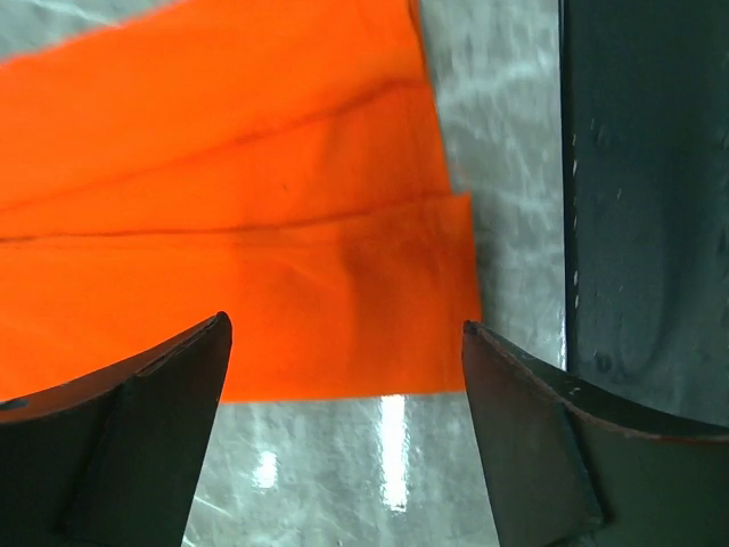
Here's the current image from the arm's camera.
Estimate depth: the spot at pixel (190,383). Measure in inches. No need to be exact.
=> 5
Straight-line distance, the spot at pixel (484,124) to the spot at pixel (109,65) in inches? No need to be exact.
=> 9
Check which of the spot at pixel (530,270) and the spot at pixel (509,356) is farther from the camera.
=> spot at pixel (530,270)
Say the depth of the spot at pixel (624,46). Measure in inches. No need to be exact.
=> 8
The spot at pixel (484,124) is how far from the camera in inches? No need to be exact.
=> 9
